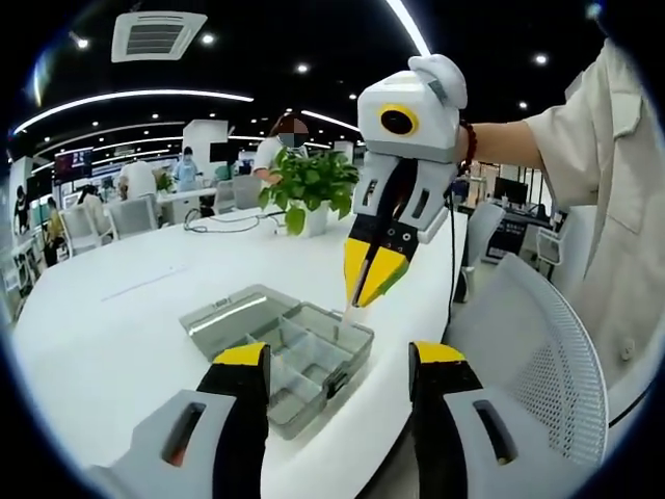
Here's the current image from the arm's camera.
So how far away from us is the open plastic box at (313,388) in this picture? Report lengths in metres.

0.172 metres

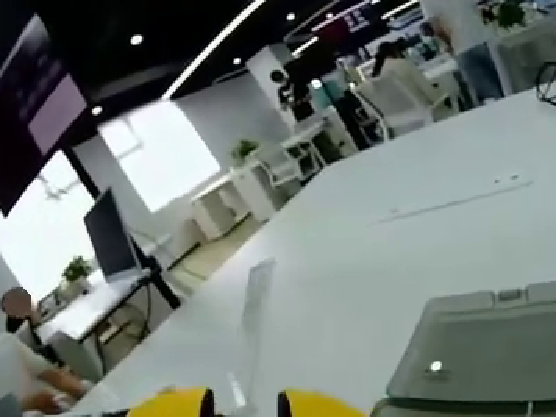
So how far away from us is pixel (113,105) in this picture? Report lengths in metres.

4.905 metres

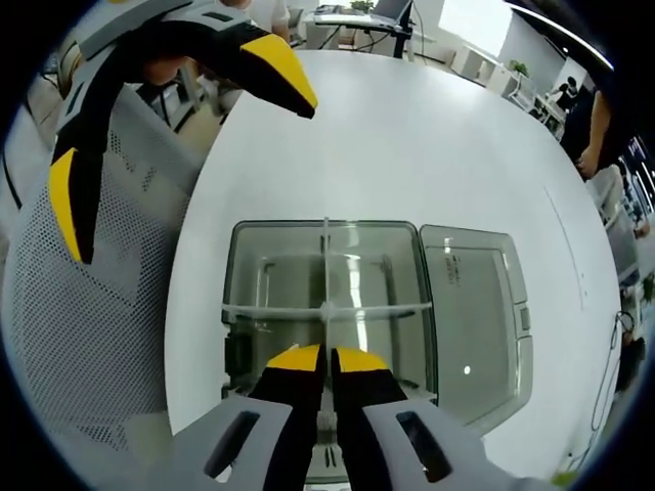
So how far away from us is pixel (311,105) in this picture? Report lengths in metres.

0.074 metres

